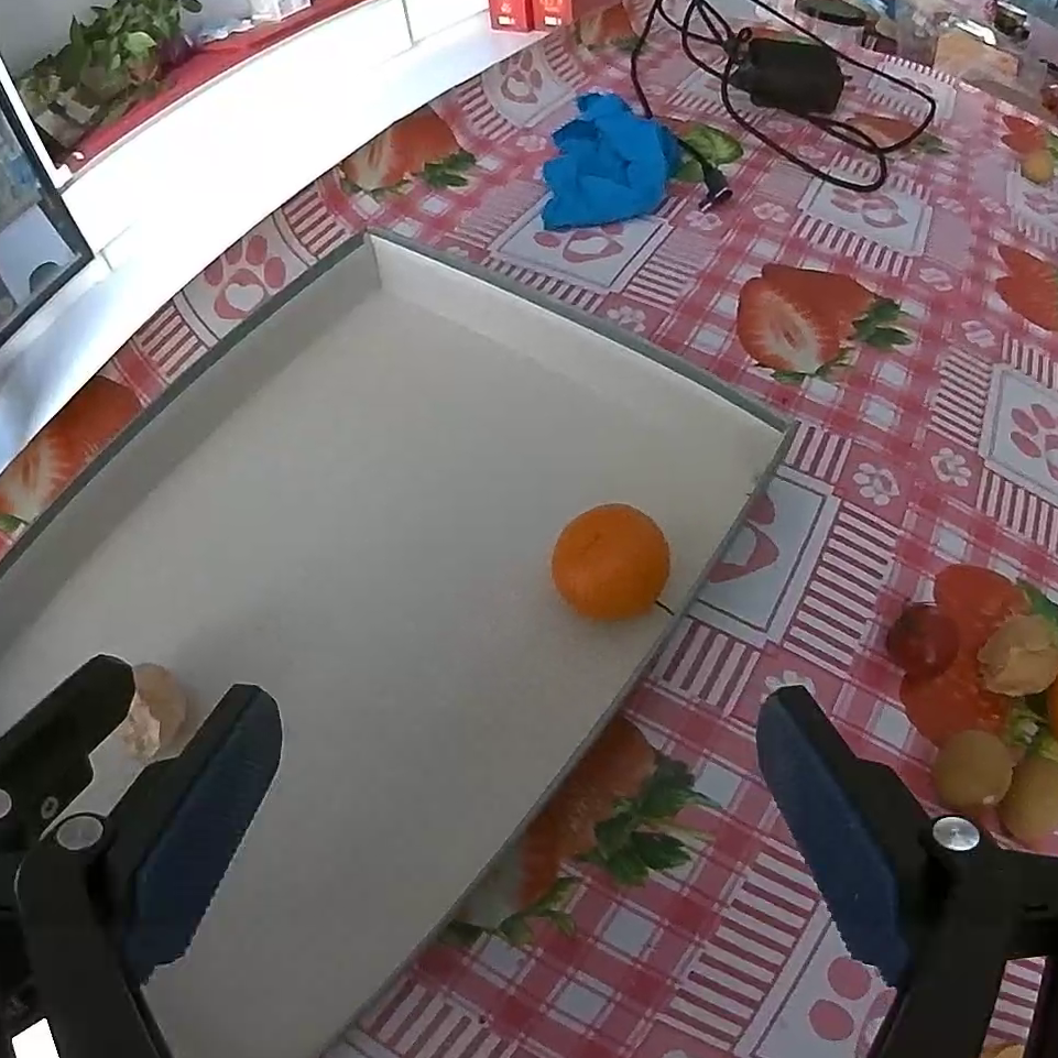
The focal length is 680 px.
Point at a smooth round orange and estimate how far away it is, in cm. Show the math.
Location: (610, 556)
Edges: (552, 562), (669, 562)
Apparent size = 669 - 552 = 117 px
Real size: about 3.5 cm
Depth = focal length * real size / apparent size = 680 * 3.5 / 117 = 20.3 cm
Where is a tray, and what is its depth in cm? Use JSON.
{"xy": [329, 522], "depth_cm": 24.4}
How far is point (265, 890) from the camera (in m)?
0.175
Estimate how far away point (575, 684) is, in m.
0.205
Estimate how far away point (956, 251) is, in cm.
30.6
